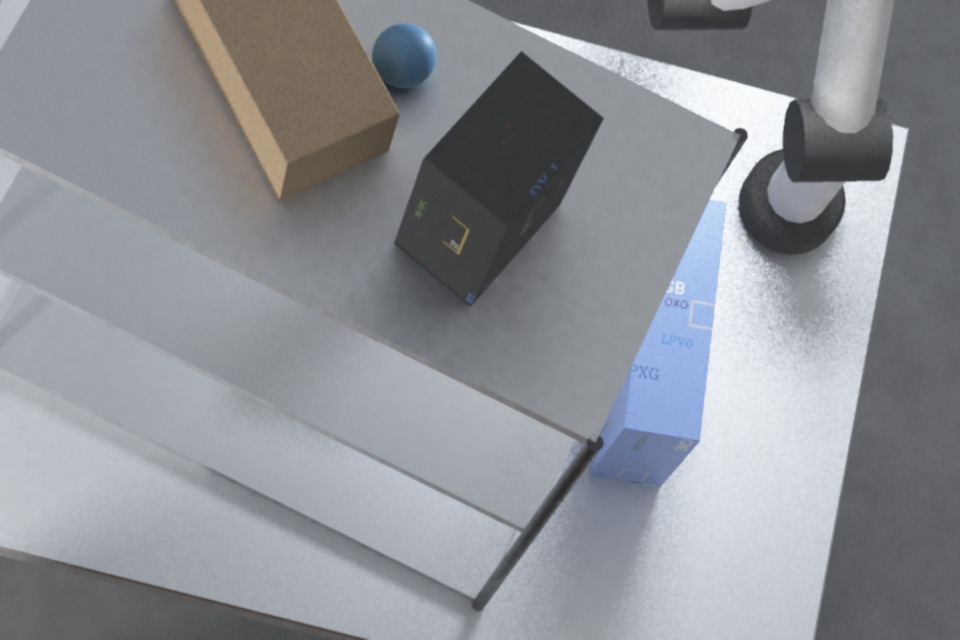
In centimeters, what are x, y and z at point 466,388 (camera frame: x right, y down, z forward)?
(-1.0, 5.1, 199.9)

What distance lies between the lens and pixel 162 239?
78.73 inches

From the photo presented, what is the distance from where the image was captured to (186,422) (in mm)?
2228

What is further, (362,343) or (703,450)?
(703,450)

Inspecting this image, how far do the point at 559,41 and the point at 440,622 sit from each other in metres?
0.543

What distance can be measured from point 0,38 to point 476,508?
660 millimetres

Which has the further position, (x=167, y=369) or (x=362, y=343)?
(x=167, y=369)

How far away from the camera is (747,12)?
2.205 meters

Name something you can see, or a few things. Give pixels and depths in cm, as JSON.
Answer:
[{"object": "box", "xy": [496, 178], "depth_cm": 160.2}]

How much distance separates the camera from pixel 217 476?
2231 mm

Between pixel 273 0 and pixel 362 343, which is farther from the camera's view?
pixel 362 343

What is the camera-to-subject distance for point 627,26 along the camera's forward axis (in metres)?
3.155

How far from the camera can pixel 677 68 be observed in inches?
94.68

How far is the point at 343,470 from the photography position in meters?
2.235

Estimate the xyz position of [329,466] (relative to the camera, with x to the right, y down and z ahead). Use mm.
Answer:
(-126, 123, 2234)

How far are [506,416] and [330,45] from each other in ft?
1.303

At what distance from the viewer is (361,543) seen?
7.286 feet

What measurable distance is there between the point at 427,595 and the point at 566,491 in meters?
0.425
